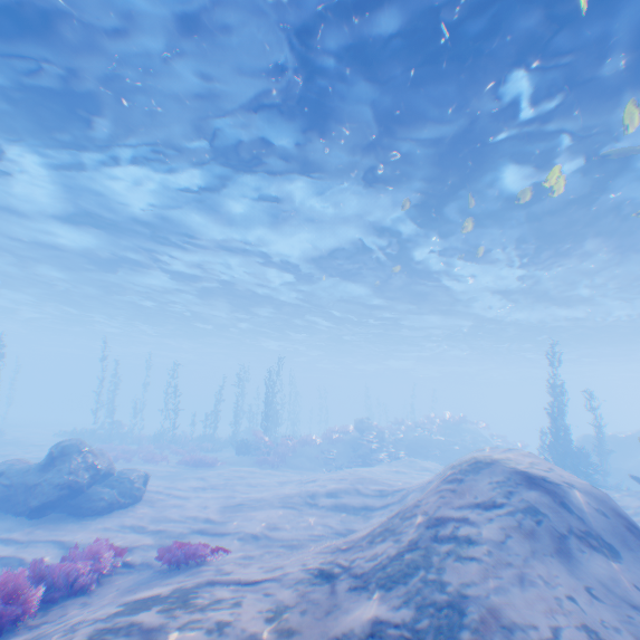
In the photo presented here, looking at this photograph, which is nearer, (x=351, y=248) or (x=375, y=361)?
(x=351, y=248)

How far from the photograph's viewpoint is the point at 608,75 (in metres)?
9.51

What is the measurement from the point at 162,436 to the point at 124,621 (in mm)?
29973

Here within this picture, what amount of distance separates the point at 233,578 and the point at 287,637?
240 cm

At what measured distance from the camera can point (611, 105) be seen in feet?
34.0

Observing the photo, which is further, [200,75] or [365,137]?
[365,137]

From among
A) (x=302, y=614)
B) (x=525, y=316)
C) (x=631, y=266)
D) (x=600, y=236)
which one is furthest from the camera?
(x=525, y=316)

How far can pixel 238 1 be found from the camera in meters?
8.23

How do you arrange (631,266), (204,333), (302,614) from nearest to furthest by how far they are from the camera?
(302,614), (631,266), (204,333)

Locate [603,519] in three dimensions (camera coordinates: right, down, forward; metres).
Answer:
(4.06, 2.88, 5.14)

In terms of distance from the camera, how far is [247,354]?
6353 centimetres

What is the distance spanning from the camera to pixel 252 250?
2092 cm

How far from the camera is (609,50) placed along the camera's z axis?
29.2ft

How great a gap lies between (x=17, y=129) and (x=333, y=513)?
16.9m

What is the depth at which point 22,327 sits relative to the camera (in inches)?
2039

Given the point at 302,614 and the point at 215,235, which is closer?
the point at 302,614

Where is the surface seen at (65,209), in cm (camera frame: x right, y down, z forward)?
(-1263, -545, 1755)

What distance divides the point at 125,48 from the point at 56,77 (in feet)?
8.89

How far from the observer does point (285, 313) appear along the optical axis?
34.1 metres

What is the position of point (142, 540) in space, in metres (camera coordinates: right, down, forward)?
(-4.83, 5.97, 9.35)

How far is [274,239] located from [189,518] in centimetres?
1363

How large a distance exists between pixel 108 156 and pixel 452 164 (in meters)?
12.7

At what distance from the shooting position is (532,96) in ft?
33.5
